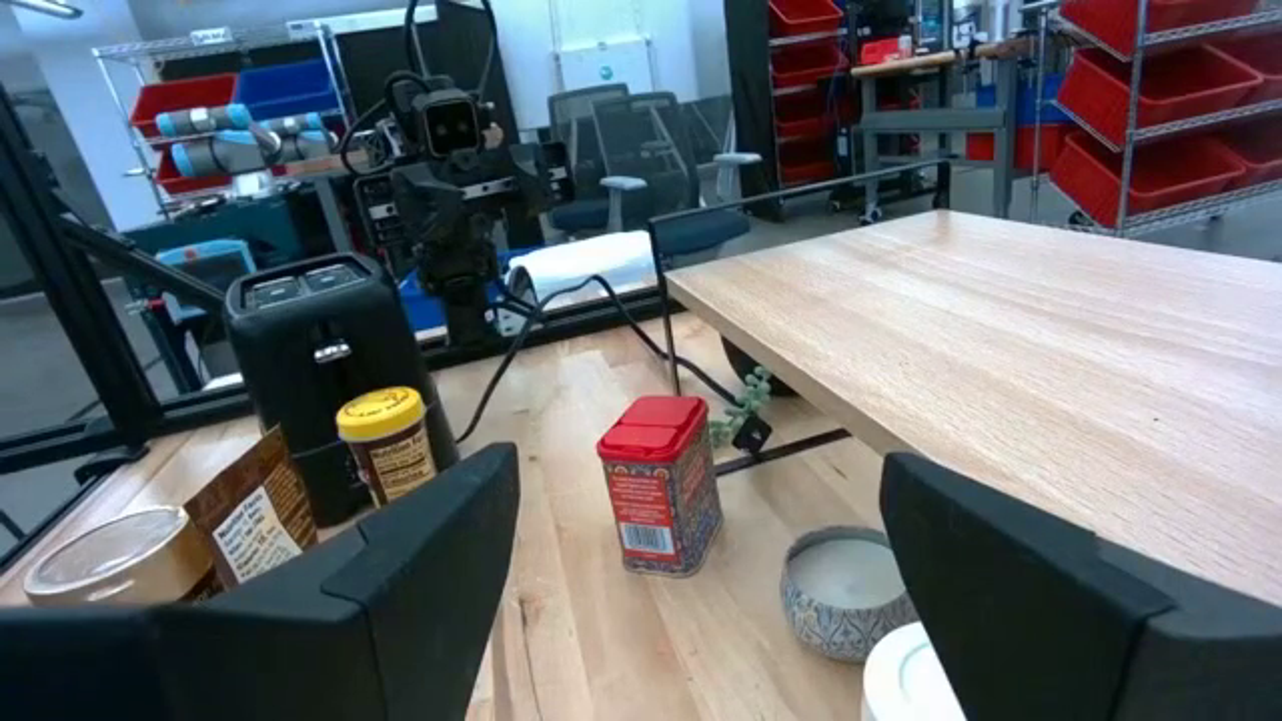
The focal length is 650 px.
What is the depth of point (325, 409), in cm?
44.7
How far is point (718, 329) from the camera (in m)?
0.313
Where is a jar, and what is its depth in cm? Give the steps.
Location: (381, 419)
Edges: (355, 459), (424, 425)
Size in pixels = √((424 − 355)² + (459 − 425)²) = 77 px
Real size ≈ 4.2 cm
Depth = focal length × real size ÷ size in pixels = 650 × 4.2 ÷ 77 = 35.5 cm
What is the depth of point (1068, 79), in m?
2.707
